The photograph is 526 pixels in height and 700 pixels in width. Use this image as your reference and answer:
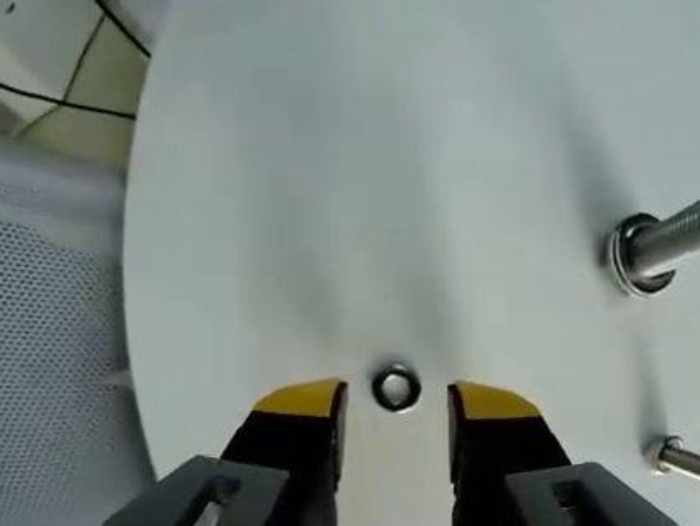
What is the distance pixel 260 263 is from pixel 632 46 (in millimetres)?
269

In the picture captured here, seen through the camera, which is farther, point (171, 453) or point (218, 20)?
point (218, 20)

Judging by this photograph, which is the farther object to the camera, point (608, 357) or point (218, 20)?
point (218, 20)

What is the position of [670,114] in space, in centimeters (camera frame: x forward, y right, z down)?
(13.5, 19.4, -8.6)

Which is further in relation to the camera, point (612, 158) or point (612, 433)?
point (612, 158)

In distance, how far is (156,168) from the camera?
0.181m

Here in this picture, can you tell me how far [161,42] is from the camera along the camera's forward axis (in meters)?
0.211

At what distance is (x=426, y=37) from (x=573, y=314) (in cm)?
16.5

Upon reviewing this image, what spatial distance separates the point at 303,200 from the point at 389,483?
0.131 m

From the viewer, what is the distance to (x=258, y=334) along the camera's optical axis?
0.151 metres

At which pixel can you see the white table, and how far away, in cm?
(417,121), 15.9 cm

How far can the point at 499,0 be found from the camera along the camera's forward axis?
0.553ft

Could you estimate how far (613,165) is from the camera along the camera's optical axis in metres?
0.138

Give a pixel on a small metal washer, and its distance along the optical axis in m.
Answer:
[397, 387], 0.137 m

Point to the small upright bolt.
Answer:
[695,463]

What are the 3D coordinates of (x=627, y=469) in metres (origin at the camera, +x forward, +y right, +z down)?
(0.108, 0.126, 0.104)

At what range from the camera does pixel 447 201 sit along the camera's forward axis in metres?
0.149

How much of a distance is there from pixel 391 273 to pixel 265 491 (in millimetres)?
105

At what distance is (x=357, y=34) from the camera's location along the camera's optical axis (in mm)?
177

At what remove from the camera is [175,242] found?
0.169 meters

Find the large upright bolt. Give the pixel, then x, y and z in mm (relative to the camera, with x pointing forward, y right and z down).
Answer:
(670, 238), at (86, 110, -5)
